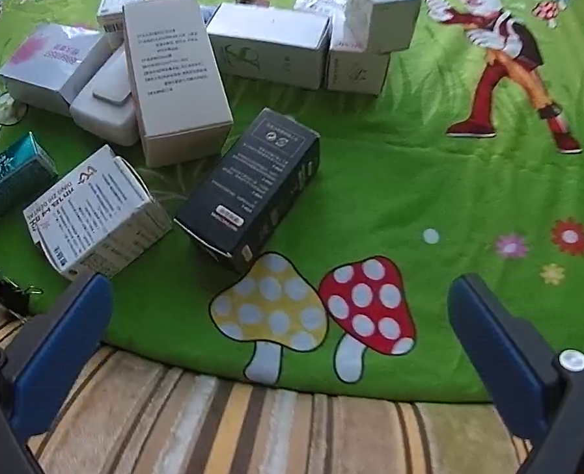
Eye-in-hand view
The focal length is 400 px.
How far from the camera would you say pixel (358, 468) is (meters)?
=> That's 0.157 m.
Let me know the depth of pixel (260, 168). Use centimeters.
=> It's 20.8 cm away.
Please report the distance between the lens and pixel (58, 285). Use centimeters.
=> The camera is 22.6 cm from pixel (58, 285).
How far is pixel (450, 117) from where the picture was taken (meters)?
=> I'd say 0.262 m.
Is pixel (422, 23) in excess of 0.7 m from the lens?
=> Nope
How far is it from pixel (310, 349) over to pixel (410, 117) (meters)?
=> I get 0.168 m.
